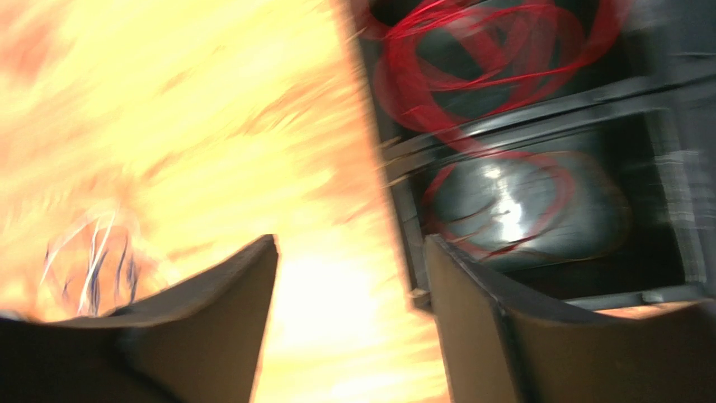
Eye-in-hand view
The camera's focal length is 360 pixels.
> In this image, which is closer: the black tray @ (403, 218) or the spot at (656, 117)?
spot at (656, 117)
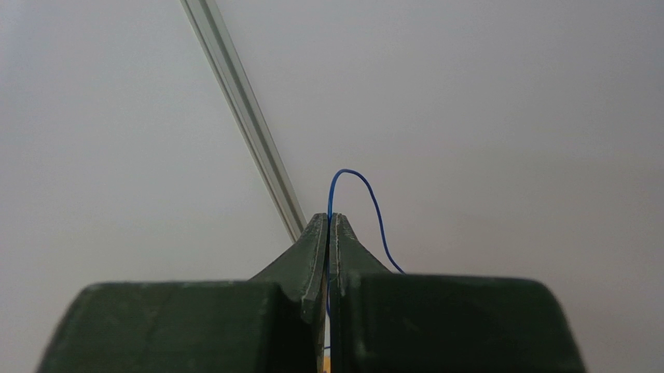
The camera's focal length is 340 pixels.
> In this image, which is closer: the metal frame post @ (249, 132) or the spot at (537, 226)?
spot at (537, 226)
